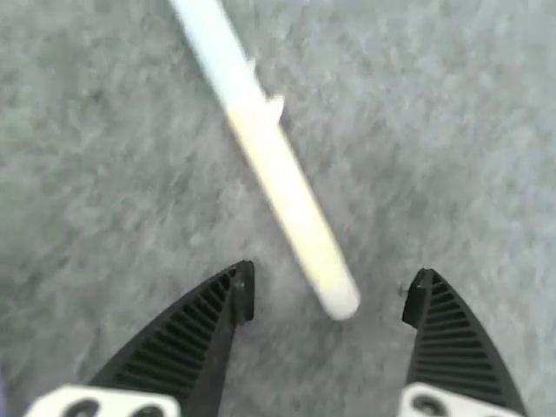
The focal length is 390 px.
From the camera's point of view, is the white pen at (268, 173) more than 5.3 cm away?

Yes

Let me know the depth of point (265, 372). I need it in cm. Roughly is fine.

12 cm

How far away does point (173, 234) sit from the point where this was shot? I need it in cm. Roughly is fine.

11 cm

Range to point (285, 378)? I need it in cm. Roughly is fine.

12 cm

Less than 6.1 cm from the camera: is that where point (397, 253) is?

No

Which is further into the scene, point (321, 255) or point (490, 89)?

Point (490, 89)

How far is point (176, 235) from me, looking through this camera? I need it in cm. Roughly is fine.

11 cm

